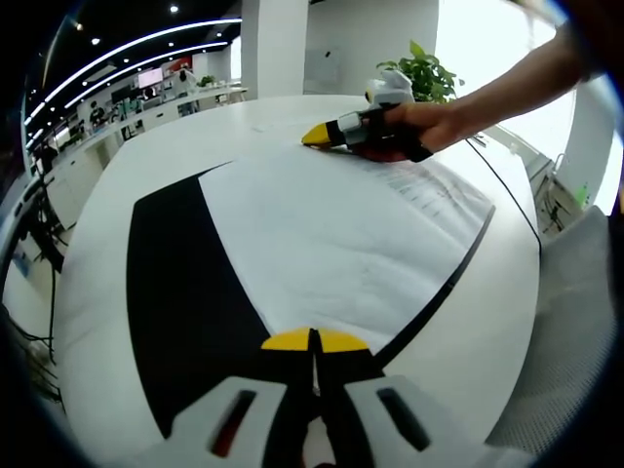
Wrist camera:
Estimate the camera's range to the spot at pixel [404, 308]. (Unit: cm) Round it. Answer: 13
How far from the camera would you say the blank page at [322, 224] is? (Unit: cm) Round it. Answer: 19
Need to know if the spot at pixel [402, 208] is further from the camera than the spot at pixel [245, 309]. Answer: yes
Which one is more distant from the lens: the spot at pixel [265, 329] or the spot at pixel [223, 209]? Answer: spot at pixel [223, 209]
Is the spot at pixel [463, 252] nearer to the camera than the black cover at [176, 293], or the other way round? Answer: black cover at [176, 293]
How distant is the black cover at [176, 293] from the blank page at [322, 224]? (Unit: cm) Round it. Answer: 14
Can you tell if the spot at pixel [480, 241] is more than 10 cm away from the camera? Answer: yes
